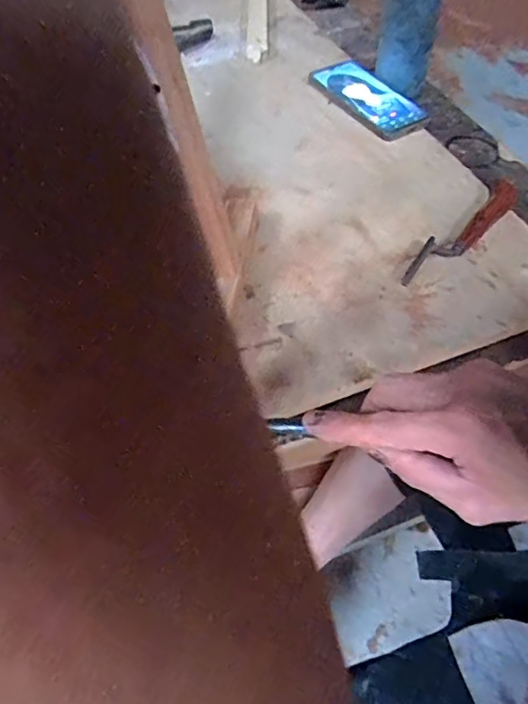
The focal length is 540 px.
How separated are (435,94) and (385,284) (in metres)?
0.38

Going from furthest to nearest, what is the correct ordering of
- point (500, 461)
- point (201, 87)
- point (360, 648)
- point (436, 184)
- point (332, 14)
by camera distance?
point (360, 648), point (332, 14), point (201, 87), point (436, 184), point (500, 461)

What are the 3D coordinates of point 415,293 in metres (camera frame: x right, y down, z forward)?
(0.140, -0.055, 0.491)

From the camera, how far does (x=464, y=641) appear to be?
47.6 cm

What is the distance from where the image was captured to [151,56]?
0.31 m

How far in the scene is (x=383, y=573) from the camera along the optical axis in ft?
3.42

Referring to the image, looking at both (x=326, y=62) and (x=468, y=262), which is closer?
(x=468, y=262)

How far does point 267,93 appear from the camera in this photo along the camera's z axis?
0.69 m

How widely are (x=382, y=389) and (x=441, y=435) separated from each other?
0.05 meters

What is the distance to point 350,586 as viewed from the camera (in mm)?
1033

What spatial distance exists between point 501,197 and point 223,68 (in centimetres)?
42.4

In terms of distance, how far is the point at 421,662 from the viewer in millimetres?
506

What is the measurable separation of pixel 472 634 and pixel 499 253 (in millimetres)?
345

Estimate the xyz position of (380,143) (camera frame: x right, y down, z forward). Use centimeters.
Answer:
(13.9, -24.9, 62.6)

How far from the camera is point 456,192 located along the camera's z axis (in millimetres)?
578

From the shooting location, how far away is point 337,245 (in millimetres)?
523

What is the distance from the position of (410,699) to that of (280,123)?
0.62 m

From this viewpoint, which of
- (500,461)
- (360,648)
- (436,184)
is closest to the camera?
(500,461)

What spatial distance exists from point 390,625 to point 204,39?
1.02 meters

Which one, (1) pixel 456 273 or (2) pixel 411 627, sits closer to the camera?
(1) pixel 456 273

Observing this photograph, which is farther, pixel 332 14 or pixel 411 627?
pixel 411 627

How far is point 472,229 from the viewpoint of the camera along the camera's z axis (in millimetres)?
520

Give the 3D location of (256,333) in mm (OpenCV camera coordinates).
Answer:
(-6, -16, 461)
